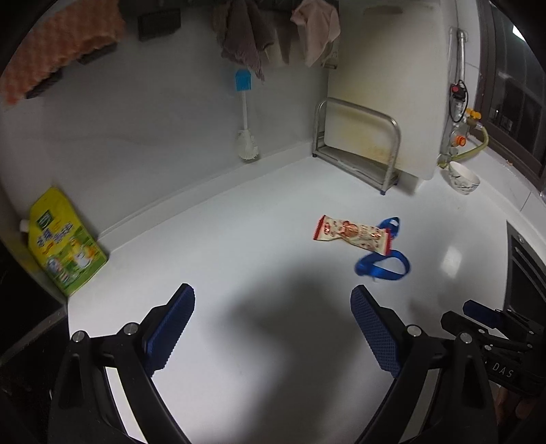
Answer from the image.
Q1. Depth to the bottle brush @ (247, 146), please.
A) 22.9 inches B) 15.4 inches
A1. B

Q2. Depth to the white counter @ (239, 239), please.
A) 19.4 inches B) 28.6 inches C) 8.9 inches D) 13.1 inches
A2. D

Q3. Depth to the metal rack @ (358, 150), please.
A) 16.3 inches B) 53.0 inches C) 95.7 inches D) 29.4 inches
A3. A

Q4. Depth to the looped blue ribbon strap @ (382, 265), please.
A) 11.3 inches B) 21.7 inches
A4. A

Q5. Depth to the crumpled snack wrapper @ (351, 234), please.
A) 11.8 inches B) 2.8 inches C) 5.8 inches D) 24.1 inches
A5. A

